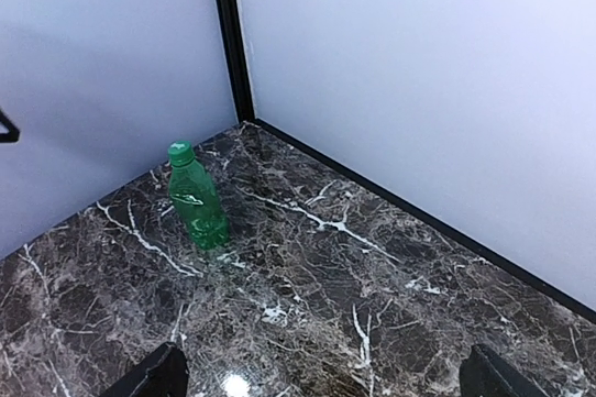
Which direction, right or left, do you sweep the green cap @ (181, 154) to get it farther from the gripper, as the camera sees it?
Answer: Left.
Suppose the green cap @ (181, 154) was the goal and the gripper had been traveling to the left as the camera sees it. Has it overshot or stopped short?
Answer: Stopped short.
